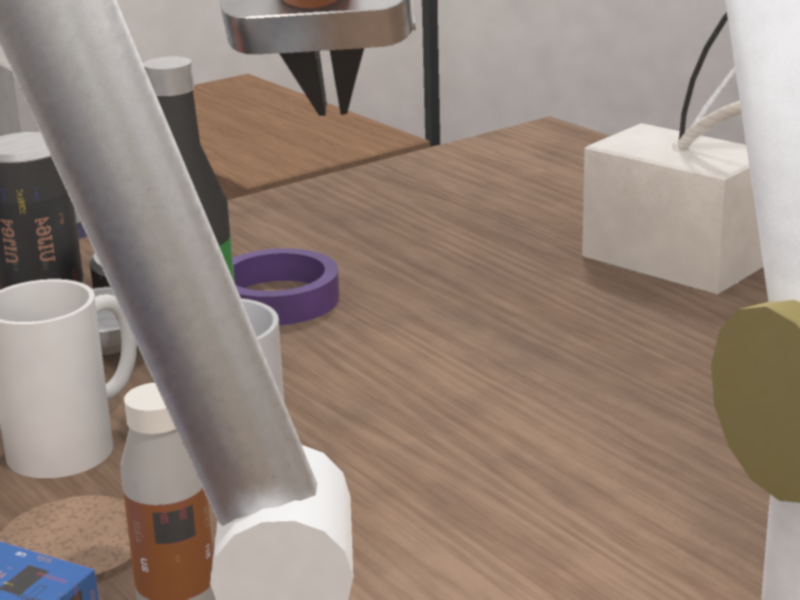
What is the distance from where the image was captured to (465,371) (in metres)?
1.009

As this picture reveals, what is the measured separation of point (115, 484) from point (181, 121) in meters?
0.226

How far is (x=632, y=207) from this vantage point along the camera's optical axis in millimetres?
1140

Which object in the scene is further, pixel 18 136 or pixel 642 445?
pixel 18 136

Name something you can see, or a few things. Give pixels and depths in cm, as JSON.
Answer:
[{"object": "bottle", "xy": [163, 505], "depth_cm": 72.2}, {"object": "can", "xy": [35, 215], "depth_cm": 111.0}]

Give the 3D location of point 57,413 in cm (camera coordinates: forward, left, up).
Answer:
(87.7, 20.7, -6.9)

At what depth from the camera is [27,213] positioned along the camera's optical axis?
1.108 meters

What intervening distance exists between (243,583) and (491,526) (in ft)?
0.886

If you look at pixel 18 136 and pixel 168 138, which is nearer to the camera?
pixel 168 138

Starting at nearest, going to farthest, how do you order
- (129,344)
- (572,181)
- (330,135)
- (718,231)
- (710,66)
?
(129,344) < (718,231) < (572,181) < (330,135) < (710,66)

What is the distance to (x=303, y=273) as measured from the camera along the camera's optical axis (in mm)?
1159

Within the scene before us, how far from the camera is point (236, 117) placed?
10.098ft

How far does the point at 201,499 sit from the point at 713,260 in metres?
0.518

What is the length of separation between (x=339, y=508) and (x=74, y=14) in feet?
0.756

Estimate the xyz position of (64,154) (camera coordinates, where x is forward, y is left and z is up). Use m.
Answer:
(0.523, 0.121, 0.052)

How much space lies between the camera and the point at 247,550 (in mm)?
579

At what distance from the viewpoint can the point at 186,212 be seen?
54.1 centimetres

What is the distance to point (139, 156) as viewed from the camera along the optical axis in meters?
0.524
